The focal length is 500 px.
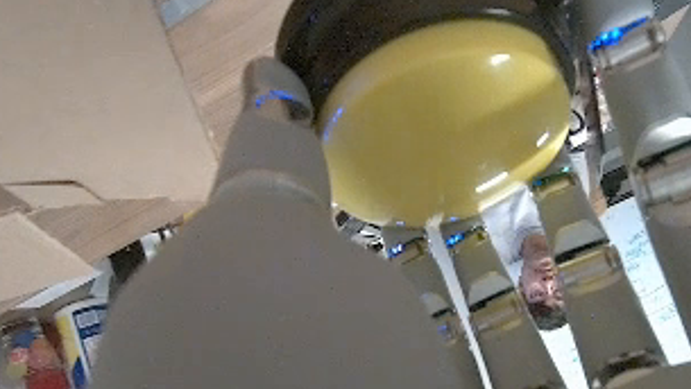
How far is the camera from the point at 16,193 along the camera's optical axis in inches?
10.41

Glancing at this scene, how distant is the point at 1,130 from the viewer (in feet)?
0.697

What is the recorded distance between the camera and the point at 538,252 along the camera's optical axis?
1633 mm

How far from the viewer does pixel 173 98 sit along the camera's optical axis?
0.673 feet

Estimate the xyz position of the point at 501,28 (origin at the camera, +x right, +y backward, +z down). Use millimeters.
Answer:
(34, -110, -32)

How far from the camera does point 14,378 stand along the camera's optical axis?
109.3 cm

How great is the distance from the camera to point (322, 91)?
12.0cm

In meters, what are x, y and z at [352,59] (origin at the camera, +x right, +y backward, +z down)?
(0.002, -0.115, -0.026)

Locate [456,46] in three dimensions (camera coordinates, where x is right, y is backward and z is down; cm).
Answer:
(2.4, -10.8, -2.8)

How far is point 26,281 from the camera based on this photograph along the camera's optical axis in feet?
1.159

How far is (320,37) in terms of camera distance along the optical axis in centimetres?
11.9

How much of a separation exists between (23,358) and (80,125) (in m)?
0.990

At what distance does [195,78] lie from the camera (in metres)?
0.426
